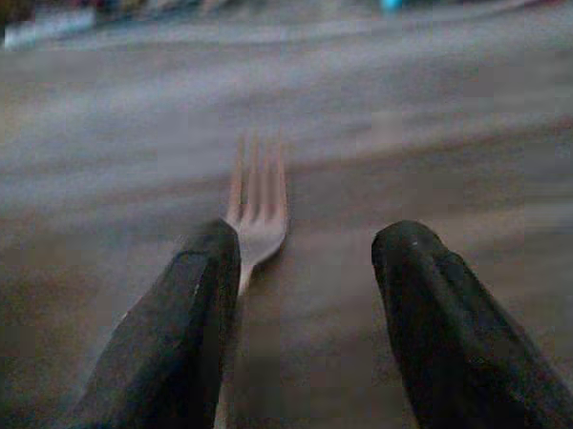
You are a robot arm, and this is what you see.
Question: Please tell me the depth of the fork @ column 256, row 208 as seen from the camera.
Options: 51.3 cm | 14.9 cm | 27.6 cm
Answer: 14.9 cm

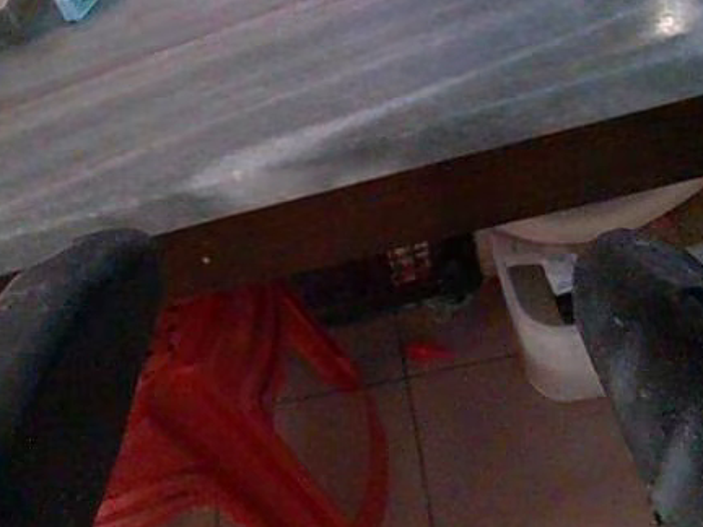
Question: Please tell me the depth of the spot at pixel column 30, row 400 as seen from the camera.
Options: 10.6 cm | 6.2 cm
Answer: 6.2 cm

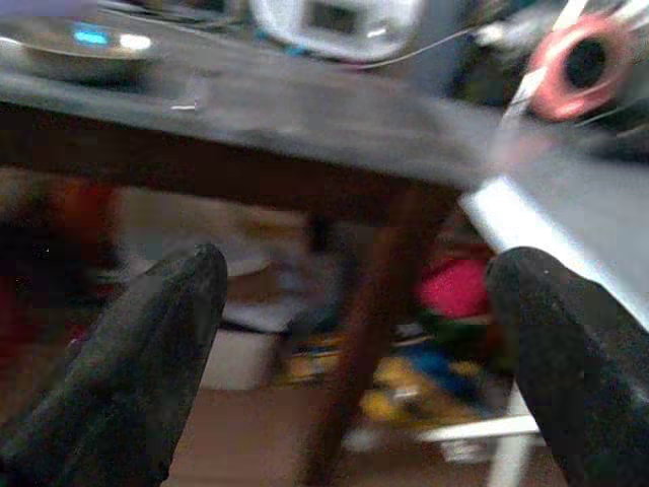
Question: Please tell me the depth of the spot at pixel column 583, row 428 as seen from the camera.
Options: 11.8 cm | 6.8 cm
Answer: 6.8 cm

